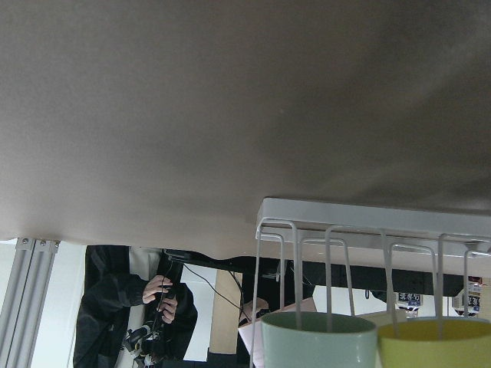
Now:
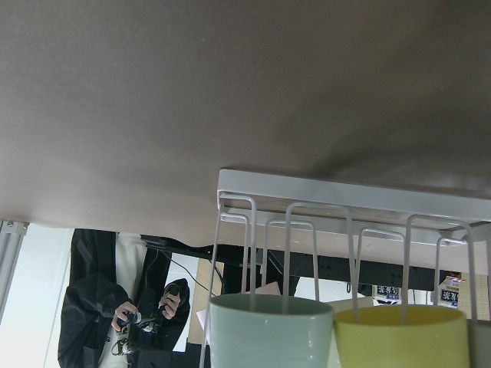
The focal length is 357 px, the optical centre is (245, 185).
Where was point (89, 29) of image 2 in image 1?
[182, 104]
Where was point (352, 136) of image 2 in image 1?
[394, 172]
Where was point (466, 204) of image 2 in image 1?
out of view
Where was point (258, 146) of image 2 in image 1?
[304, 180]
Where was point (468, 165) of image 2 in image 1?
out of view
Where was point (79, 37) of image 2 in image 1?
[171, 108]
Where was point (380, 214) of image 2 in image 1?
[409, 230]
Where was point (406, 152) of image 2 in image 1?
[442, 183]
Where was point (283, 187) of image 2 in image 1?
[323, 212]
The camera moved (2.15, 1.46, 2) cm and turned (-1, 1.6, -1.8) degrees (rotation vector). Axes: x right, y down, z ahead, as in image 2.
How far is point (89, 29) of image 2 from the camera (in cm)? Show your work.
Match in image 1: (182, 104)
Lens distortion: small
Without the rotation = (182, 104) rotated by (1, -1.6, 1.8) degrees = (174, 95)
Disparity in x = 174 - 89 = 85 px
Pixels from centre = 174 - 245 = -71 px
Depth = (focal length * move right - pixels from centre * move ahead) / disparity = (357 * 2.15 - (-71) * 2) / 85 = (767.55 - (-142)) / 85 = 909.55 / 85 = 10.7 cm
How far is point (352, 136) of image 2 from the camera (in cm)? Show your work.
Match in image 1: (394, 172)
Lens distortion: small
Without the rotation = (394, 172) rotated by (1, -1.6, 1.8) degrees = (383, 170)
Disparity in y = 170 - 136 = 34 px
Pixels from centre = 170 - 185 = -15 px
Depth = (focal length * move down - pixels from centre * move ahead) / disparity = (357 * 1.46 - (-15) * 2) / 34 = (521.22 - (-30)) / 34 = 551.22 / 34 = 16.2 cm
